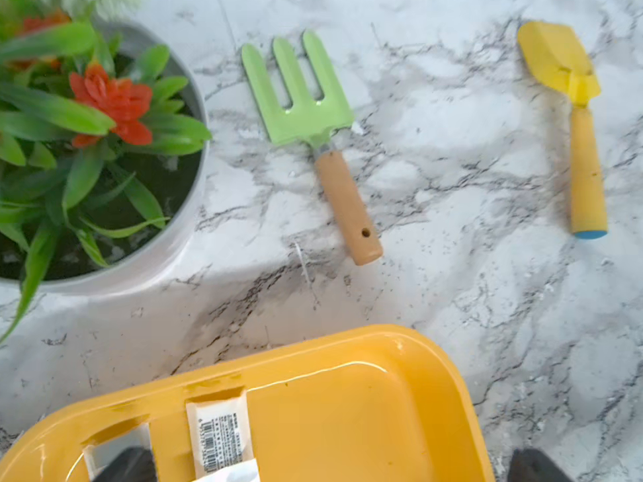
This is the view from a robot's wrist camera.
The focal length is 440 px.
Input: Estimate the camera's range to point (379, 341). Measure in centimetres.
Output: 26.5 cm.
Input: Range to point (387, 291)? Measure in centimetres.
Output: 32.3 cm.
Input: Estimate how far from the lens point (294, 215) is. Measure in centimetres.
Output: 32.2 cm.
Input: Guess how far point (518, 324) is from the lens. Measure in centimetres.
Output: 33.5 cm.
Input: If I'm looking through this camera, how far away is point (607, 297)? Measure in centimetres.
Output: 35.4 cm.
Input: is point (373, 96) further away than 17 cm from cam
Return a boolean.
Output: True
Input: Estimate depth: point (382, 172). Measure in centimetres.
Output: 34.2 cm.
